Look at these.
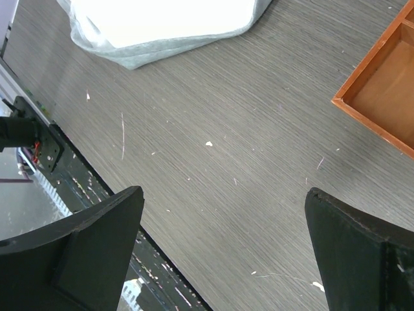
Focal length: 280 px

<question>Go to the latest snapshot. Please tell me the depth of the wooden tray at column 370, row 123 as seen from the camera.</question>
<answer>It's about 25.7 cm away.</answer>
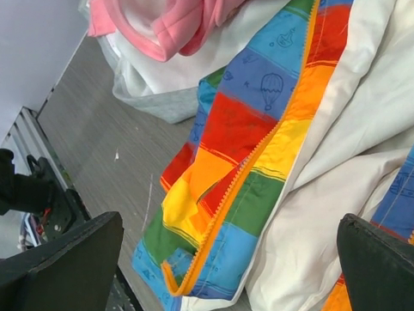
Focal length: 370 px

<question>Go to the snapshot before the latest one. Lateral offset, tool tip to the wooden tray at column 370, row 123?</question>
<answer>Should be 13.6 cm right.</answer>
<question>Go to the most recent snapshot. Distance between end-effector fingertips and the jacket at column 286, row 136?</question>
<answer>Approximately 17.9 cm.</answer>
